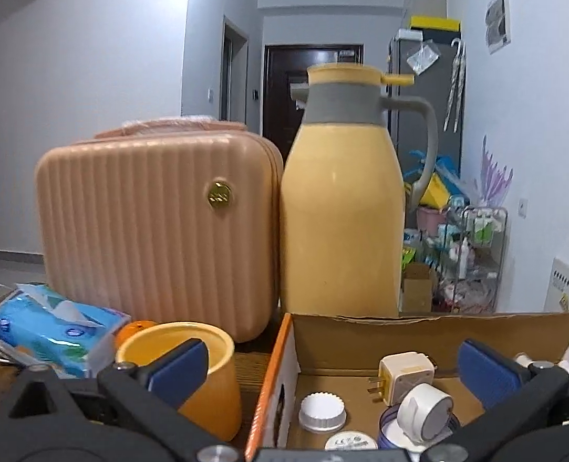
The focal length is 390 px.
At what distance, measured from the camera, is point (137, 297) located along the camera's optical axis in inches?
16.75

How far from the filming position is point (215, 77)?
312.8 cm

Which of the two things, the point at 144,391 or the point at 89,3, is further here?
the point at 89,3

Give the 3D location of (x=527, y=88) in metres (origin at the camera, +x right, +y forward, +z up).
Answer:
(1.116, 1.499, 0.691)

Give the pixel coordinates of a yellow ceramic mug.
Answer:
(210, 384)

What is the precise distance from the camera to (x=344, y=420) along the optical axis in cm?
30.1

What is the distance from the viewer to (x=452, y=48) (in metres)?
2.534

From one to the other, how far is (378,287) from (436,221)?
2145mm

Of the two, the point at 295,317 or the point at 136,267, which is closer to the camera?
the point at 295,317

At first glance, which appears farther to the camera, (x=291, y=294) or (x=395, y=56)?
(x=395, y=56)

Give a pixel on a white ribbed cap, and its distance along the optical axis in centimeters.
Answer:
(323, 412), 29.8 centimeters

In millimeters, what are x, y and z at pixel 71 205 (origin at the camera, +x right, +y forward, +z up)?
(-251, 412, 31)

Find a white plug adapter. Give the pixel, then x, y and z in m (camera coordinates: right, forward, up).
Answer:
(404,376), at (0.101, 0.309, -0.125)

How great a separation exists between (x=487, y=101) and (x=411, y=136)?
28.98 inches

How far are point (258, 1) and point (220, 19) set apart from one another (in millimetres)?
1403

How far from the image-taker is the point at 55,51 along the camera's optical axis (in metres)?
2.579

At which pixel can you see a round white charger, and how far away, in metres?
[425,415], 0.246 metres

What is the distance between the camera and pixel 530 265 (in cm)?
147.8

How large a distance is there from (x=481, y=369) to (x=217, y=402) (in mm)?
214

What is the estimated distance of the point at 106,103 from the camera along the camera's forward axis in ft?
8.498

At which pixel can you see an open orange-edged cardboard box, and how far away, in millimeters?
(433,331), 354 millimeters

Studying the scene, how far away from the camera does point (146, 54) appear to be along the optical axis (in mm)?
2468
